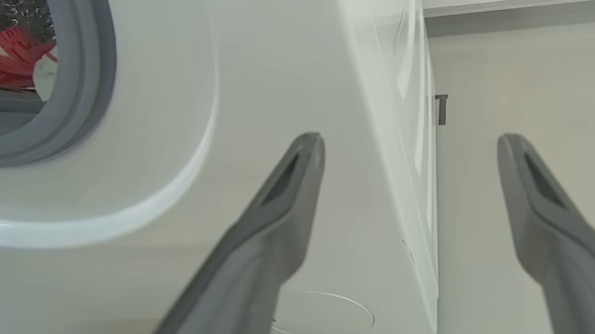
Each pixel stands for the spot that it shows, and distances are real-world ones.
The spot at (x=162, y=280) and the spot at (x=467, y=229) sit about 32.8 centimeters from each other.
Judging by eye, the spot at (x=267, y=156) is 27.4 centimeters from the camera.
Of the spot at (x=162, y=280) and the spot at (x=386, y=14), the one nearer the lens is the spot at (x=386, y=14).
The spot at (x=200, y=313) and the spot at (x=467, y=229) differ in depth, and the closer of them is the spot at (x=200, y=313).
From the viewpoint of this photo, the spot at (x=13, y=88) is 40.2 centimeters away.
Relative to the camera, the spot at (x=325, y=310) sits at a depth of 40.8 centimeters.
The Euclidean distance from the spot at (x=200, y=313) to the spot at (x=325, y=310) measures 35.7 centimeters.
